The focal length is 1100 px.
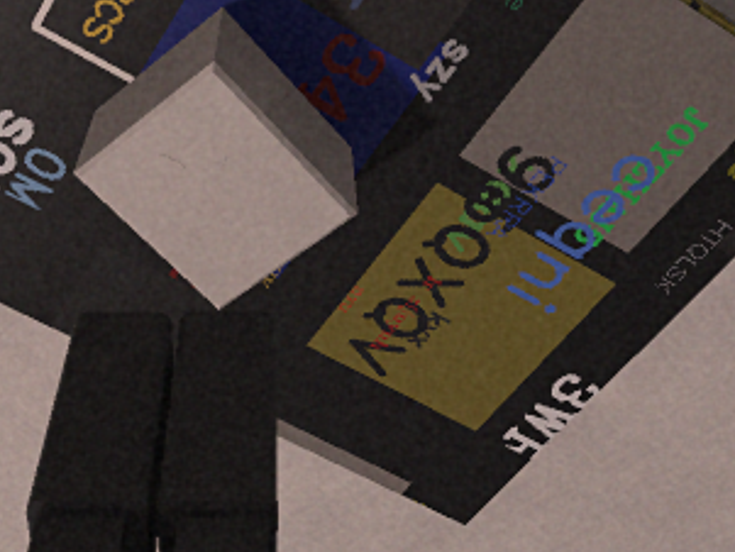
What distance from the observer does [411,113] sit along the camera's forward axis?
7.94 inches

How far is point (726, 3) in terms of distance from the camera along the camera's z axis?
0.203 m

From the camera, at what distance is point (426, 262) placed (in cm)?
22.1

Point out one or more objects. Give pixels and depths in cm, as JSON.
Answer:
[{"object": "block", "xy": [218, 162], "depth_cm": 17.6}]

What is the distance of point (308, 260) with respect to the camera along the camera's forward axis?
219 millimetres

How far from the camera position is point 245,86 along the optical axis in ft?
0.567

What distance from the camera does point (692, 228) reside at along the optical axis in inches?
8.64
